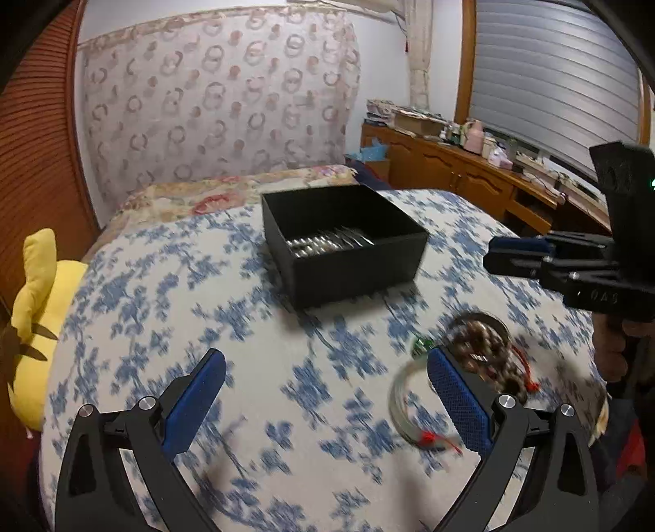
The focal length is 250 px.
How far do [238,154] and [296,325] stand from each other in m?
2.014

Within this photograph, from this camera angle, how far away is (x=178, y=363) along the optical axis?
159mm

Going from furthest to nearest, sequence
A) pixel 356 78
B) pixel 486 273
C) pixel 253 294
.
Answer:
pixel 356 78 → pixel 486 273 → pixel 253 294

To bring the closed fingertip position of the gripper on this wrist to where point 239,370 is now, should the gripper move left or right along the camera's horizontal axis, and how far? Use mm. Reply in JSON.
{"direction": "left", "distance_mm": 62}

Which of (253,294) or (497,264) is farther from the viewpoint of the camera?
(253,294)

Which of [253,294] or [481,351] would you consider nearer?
[481,351]

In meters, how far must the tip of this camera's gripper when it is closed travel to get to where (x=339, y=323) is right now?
0.073

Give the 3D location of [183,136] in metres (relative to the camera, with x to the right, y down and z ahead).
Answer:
(-1.100, -1.083, 1.469)

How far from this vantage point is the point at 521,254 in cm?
13.8

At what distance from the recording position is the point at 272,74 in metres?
1.448

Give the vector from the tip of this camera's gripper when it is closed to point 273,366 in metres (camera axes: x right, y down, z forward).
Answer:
(-0.038, 0.027, 0.038)

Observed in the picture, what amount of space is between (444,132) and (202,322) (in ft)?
6.613

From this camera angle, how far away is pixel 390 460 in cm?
12.0

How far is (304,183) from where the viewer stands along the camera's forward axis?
3.985 feet

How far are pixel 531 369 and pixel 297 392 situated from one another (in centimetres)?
20.9

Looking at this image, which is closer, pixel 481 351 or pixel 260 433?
pixel 260 433

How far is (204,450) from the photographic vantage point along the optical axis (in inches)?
4.50

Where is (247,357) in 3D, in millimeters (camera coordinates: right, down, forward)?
(-59, 58, 171)

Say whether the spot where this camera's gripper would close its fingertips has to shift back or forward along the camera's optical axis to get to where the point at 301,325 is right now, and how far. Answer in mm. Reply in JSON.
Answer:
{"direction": "forward", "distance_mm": 68}

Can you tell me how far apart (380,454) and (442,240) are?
11.09 inches

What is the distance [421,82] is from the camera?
1556 mm

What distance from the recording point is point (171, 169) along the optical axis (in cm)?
158.1

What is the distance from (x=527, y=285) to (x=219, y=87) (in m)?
2.106

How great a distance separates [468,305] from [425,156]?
1646 mm

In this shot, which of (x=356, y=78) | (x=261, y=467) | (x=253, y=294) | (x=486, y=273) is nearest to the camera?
(x=261, y=467)

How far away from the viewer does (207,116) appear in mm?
1464

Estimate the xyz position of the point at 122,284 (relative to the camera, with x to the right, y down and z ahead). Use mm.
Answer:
(-233, 6, 217)
